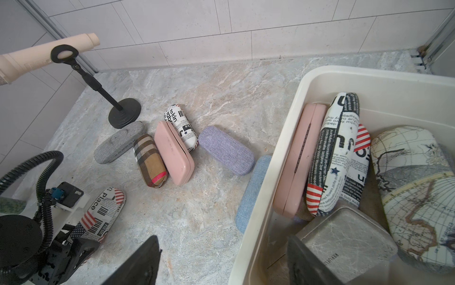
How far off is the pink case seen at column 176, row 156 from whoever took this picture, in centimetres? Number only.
37.1
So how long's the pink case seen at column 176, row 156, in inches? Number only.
6.7
